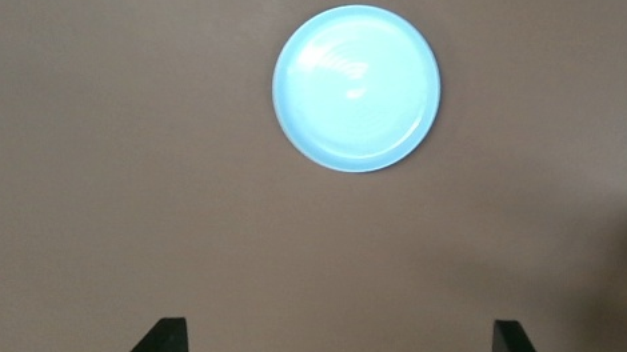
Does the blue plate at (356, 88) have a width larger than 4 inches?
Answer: yes
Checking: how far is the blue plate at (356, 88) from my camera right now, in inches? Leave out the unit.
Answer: 23.2
